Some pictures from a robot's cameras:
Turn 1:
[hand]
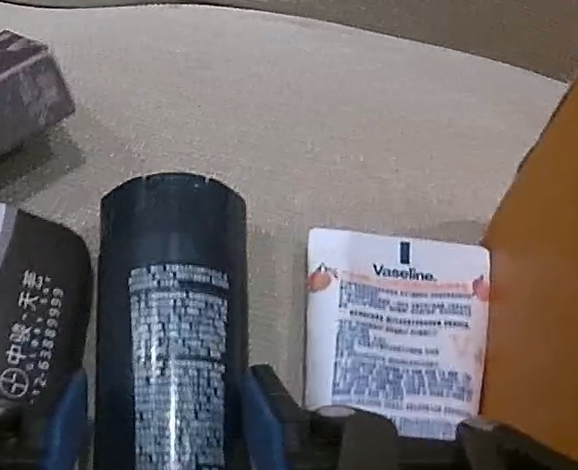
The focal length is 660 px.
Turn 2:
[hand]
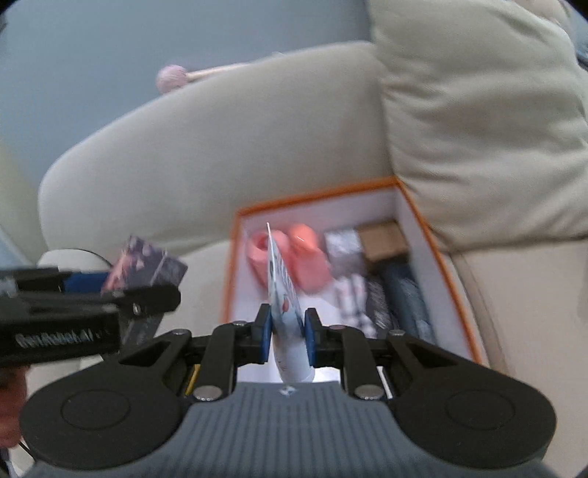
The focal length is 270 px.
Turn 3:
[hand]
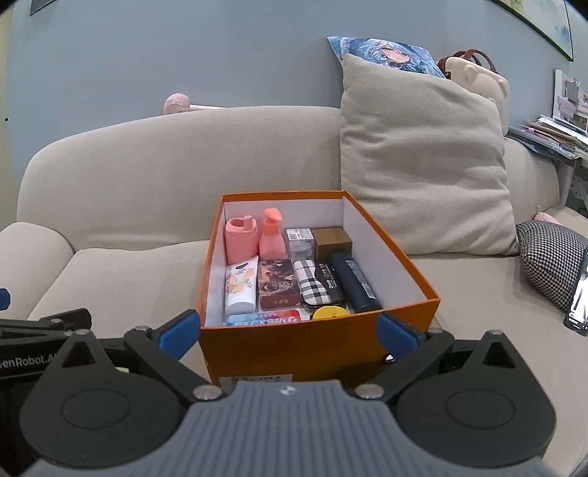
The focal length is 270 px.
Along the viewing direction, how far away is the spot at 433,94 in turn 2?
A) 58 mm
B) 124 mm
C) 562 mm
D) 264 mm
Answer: D) 264 mm
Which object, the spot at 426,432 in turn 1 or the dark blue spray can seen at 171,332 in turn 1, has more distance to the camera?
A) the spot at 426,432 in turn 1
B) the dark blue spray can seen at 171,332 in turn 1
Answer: A) the spot at 426,432 in turn 1
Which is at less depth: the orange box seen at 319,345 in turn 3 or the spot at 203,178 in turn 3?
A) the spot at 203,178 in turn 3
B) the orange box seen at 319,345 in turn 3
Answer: B) the orange box seen at 319,345 in turn 3
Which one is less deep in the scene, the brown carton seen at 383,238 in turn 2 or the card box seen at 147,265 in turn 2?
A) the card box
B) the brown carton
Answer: A) the card box
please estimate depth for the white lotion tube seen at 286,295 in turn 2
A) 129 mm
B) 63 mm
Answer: A) 129 mm
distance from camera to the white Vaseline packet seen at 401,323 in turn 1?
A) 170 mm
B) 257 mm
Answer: A) 170 mm
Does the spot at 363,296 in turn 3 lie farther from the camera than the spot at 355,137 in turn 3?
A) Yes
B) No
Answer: B) No
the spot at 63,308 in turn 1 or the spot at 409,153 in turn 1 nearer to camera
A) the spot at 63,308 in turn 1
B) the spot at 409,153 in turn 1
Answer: A) the spot at 63,308 in turn 1
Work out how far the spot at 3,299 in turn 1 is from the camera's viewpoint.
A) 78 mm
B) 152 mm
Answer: B) 152 mm
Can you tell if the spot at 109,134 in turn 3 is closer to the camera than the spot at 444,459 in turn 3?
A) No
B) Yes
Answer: A) No
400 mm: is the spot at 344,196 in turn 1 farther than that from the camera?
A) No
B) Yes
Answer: A) No
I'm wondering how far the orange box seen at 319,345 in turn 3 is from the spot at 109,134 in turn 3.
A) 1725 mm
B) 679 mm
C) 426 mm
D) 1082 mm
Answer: B) 679 mm
